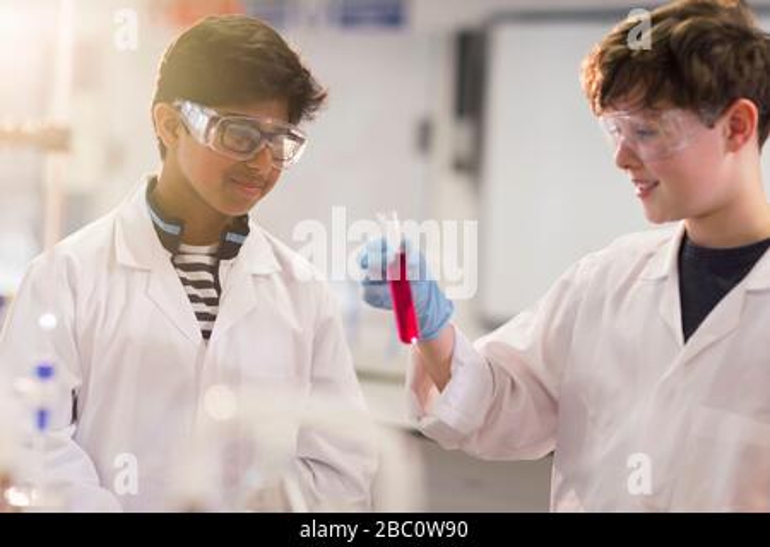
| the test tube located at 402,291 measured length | 0.18 meters |
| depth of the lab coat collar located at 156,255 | 1.96 meters |
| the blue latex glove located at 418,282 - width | 0.09 meters |
